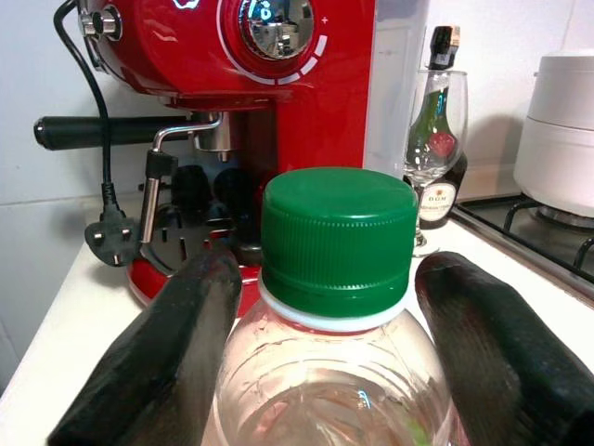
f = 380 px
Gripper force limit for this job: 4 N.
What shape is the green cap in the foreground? The green cap is a short cylinder with a flat top.
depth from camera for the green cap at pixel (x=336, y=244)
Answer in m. 0.064 meters
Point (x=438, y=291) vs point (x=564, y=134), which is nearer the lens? Point (x=438, y=291)
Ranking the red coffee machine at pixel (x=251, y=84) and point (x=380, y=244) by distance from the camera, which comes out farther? The red coffee machine at pixel (x=251, y=84)
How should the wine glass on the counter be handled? Gently, without squeezing hard.
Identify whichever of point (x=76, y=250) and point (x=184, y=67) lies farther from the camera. Point (x=76, y=250)
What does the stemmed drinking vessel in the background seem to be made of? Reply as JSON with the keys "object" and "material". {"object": "stemmed drinking vessel", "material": "glass"}
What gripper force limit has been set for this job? The gripper force limit is set to 4 N.
